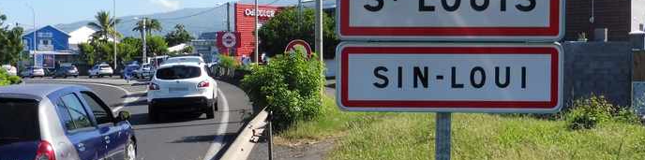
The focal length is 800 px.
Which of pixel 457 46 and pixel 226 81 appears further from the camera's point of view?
pixel 226 81

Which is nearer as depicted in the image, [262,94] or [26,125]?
[26,125]

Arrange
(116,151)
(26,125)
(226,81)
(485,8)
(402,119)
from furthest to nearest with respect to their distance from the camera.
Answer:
(226,81) > (402,119) > (116,151) > (26,125) > (485,8)

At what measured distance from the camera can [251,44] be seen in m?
61.9

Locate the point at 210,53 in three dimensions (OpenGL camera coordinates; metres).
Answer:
(-11.23, 2.63, -79.42)

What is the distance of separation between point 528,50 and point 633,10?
29.0 meters

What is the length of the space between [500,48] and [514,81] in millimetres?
133

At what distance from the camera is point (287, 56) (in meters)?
15.1

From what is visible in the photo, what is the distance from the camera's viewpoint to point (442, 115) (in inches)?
118

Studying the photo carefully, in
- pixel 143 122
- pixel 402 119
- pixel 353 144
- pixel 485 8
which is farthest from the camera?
pixel 143 122

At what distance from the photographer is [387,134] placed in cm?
1087

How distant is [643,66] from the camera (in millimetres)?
17675

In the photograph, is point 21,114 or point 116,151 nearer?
point 21,114

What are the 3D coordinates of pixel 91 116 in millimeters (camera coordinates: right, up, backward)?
(-2429, -385, -8302)

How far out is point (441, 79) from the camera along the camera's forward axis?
9.62 feet

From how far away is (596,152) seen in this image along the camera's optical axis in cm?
822

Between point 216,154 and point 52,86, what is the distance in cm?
346

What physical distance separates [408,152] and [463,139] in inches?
54.3

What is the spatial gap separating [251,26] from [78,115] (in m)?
53.5

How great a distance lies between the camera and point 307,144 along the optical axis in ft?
41.8

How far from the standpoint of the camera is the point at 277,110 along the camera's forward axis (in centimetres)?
1409

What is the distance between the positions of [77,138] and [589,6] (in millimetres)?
26143

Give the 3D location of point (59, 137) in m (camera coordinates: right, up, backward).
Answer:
(-2.39, -0.52, -7.18)
